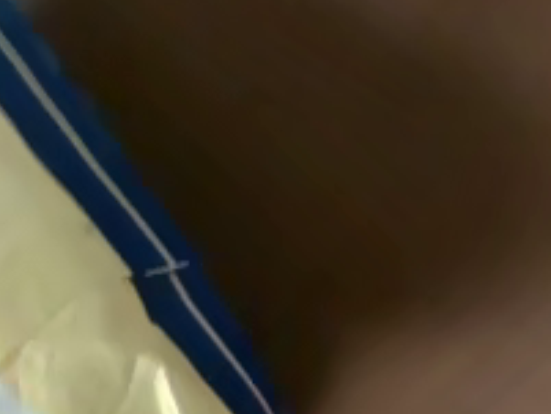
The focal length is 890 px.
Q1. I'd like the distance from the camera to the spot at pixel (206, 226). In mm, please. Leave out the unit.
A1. 136

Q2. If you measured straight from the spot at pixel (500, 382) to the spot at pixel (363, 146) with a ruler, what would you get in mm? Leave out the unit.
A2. 38

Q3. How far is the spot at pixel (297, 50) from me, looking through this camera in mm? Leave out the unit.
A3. 129

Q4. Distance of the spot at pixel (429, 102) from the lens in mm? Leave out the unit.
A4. 122

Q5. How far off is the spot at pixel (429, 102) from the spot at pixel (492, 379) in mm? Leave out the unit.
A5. 39

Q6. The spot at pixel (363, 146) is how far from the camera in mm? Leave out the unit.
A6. 126

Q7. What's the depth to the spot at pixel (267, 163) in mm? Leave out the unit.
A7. 132

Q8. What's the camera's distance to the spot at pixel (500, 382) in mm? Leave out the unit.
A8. 122

